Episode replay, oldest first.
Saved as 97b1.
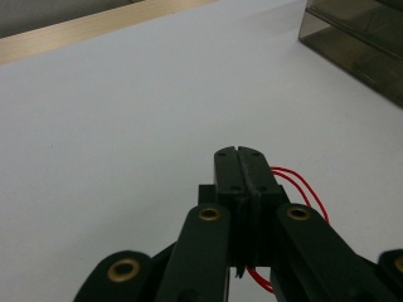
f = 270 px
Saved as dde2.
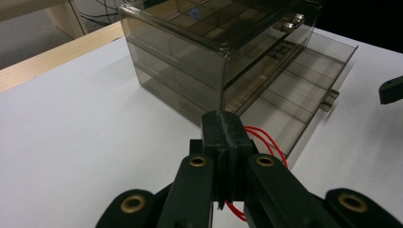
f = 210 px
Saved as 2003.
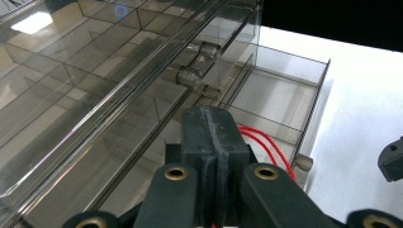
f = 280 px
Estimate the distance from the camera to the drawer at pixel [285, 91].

260 millimeters.

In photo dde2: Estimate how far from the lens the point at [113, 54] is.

330 millimeters.

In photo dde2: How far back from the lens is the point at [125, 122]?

241 millimeters.

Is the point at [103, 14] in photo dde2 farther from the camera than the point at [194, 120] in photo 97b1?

Yes.

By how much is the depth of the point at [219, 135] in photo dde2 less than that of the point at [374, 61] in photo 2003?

200 millimeters.

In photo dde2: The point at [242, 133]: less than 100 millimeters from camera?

Yes.

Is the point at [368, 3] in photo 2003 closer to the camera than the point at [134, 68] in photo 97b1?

No.

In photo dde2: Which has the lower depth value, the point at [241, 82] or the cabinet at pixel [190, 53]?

The cabinet at pixel [190, 53].

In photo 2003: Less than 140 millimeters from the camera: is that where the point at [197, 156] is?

Yes.

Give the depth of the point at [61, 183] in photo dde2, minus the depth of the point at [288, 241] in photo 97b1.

129 millimeters.

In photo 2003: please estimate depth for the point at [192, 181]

68 millimeters.

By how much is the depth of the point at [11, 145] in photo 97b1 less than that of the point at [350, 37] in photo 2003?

474 millimeters.

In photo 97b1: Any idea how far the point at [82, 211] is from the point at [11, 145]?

90 millimeters.

